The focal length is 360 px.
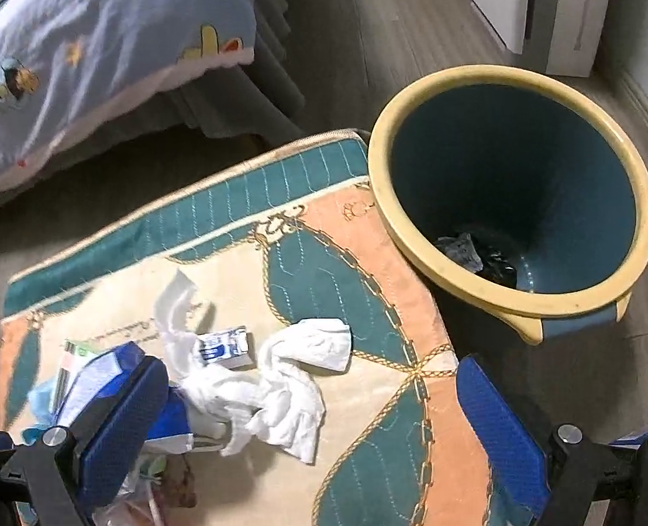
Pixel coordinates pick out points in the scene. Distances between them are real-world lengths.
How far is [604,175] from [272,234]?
327 millimetres

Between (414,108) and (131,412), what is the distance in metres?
0.31

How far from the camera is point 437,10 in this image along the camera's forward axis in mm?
811

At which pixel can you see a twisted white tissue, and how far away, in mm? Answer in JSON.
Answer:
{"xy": [282, 400], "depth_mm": 222}

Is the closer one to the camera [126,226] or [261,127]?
[126,226]

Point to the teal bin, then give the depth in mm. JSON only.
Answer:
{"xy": [510, 76], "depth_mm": 290}

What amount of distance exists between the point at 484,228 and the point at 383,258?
267 mm

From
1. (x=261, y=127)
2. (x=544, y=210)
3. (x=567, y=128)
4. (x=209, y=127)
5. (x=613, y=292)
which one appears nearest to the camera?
(x=613, y=292)

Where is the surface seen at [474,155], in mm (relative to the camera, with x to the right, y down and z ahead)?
(172, -123, 375)

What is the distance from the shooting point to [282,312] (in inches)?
10.49

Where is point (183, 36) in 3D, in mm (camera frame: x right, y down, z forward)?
(-155, -255, 323)

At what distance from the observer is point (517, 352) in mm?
424

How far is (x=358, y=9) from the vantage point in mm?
881

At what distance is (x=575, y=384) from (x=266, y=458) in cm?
41.5

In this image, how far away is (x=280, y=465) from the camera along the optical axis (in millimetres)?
218

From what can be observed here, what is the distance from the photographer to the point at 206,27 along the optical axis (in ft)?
1.04

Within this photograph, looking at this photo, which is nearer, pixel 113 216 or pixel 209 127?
pixel 209 127

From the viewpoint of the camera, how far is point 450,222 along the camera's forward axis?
44.9cm

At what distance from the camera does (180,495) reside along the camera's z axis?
21.5 centimetres

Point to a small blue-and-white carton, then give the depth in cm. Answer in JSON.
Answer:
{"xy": [226, 348], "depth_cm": 25.4}
